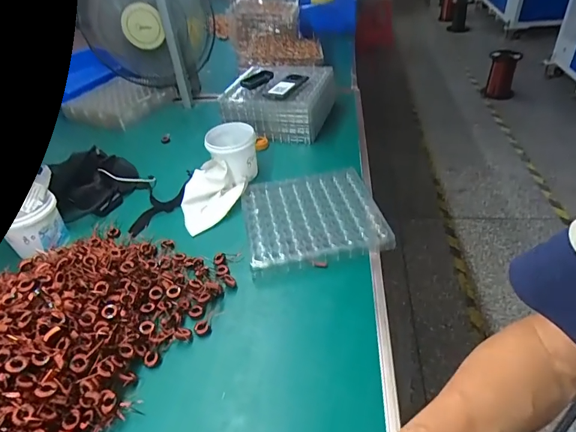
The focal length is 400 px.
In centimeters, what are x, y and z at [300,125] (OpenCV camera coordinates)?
(3.6, -25.0, 110.0)

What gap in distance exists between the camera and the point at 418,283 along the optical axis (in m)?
1.59

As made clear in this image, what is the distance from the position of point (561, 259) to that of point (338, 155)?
0.84 meters

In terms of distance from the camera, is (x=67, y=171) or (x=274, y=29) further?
(x=274, y=29)

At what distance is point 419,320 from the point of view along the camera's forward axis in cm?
146.8

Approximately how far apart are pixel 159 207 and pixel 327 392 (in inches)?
23.01

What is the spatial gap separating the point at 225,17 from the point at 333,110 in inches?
25.29

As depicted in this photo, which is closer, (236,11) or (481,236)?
(236,11)

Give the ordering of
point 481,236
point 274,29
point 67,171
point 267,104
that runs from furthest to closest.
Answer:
point 481,236 > point 274,29 > point 267,104 > point 67,171

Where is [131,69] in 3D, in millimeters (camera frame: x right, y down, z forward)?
(-534, -499, 1355)

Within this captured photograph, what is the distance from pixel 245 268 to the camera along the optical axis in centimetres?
76.9

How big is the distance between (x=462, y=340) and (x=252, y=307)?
1013 mm

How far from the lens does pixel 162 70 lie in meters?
1.32

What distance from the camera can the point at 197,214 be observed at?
0.95m

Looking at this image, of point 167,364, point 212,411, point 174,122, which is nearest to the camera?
point 212,411

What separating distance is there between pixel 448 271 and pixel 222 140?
3.686 ft

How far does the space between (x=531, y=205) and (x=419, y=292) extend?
0.82 m

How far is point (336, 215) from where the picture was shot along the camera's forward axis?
33.44 inches

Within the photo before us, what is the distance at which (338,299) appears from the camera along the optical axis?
0.72 metres

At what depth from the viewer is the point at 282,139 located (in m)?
1.14

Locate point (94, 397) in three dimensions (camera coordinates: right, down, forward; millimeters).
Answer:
(-275, 258, 566)

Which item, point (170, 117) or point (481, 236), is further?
point (481, 236)

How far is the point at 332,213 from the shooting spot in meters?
0.86
